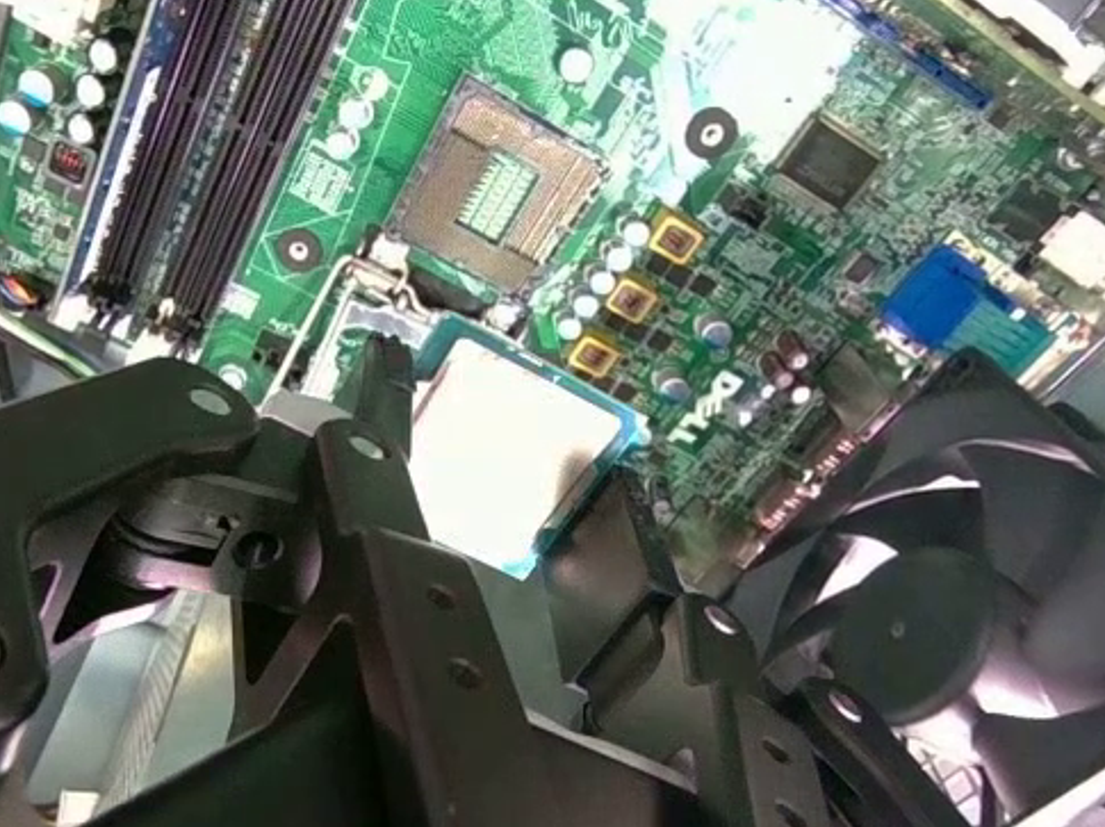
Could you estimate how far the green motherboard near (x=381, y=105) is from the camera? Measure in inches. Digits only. 8.5
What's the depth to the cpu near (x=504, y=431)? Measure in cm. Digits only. 14.6
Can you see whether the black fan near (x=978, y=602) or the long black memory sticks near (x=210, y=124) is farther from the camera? long black memory sticks
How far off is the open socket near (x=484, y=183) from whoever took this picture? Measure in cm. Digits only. 22.2
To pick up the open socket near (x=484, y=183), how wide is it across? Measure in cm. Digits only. 4.0
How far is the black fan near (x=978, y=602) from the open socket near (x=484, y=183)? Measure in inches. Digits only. 5.6
